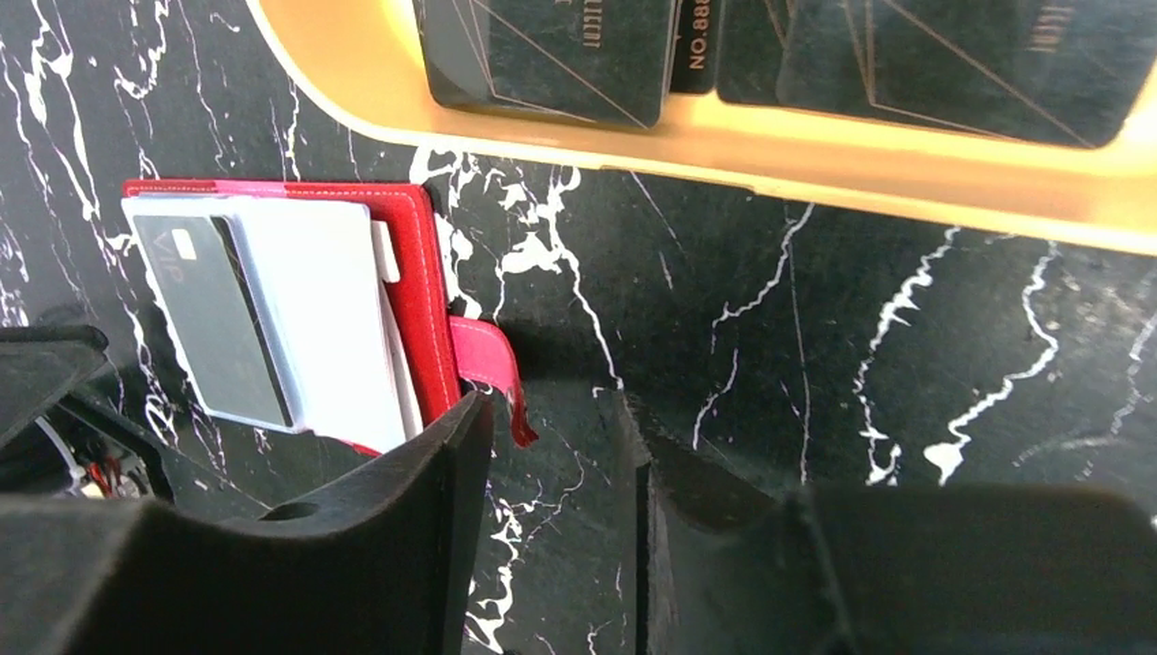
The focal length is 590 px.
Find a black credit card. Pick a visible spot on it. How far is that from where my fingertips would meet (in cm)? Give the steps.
Where the fingertips would meet: pixel (548, 403), depth ≈ 14.9 cm
Black credit card: pixel (186, 242), depth ≈ 21.3 cm
Ahead = object depth - fingertip depth = 21.3 - 14.9 = 6.4 cm
Right of the fingertips ≈ -13.5 cm
Down from the fingertips ≈ -5.1 cm
Straight-line distance = √(ahead² + right² + down²) = √(6.4² + (-13.5)² + (-5.1)²) = 15.8 cm
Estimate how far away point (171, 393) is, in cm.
30.7
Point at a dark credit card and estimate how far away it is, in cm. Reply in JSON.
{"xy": [696, 37], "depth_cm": 11.4}
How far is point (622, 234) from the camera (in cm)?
14.8
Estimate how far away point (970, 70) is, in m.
0.097
